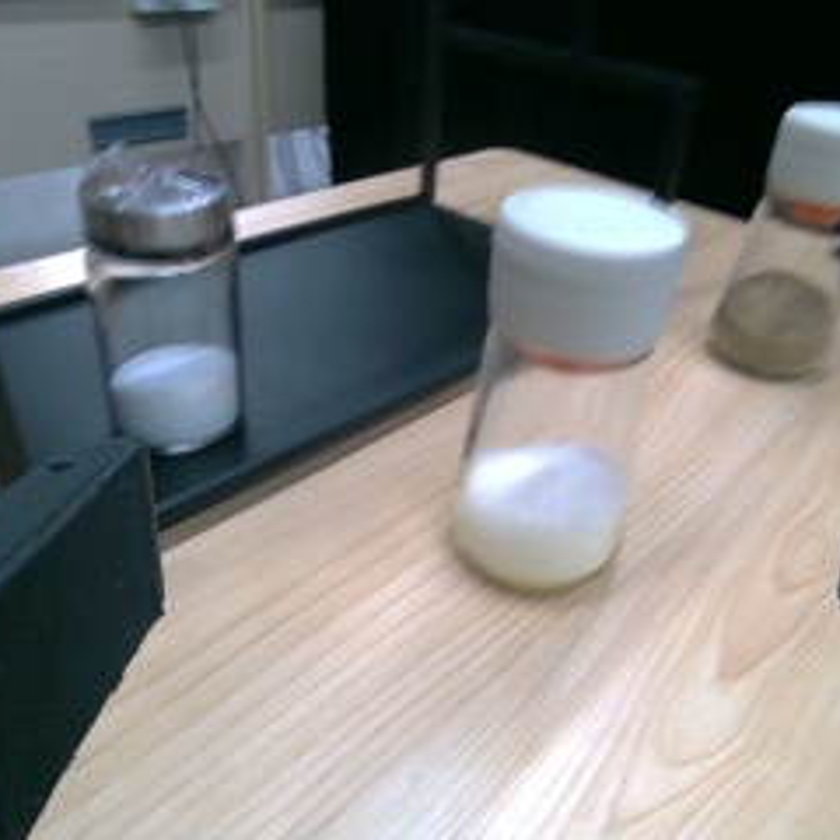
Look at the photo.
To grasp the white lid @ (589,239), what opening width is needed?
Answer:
approximately 5 cm
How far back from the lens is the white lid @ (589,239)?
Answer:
approximately 21 cm
